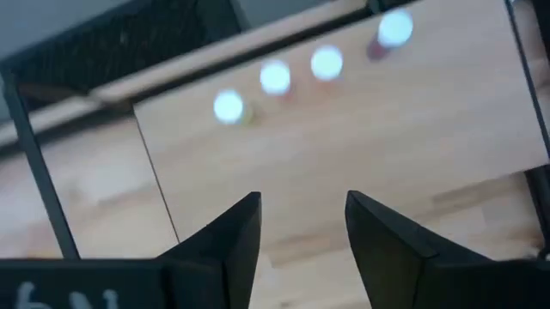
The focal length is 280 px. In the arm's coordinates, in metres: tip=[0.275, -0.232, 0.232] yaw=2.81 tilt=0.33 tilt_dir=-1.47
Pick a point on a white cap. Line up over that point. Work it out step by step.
White cap: at (327, 60)
Where the gripper would land: (311, 162)
Offset right in the picture ≈ 0.013 m
Offset up in the picture ≈ 0.091 m
Picture right, in the arm's axes = (cos(yaw), sin(yaw)) = (cos(2.81), sin(2.81)) = (-0.946, 0.326)
Picture up, in the arm's axes = (-sin(yaw), cos(yaw)) = (-0.326, -0.946)
Move = offset right × picture right + offset up × picture up = 0.013 × (-0.946, 0.326) + 0.091 × (-0.326, -0.946) = (-0.042, -0.082) m
New position = tip + move = (0.275, -0.232) + (-0.042, -0.082) = (0.233, -0.314) m
Distance to move = √((-0.042)² + (-0.082)²) = 0.092 m
Lined up before moving (within 0.02 m)? 0.092 ≥ 0.02, so no
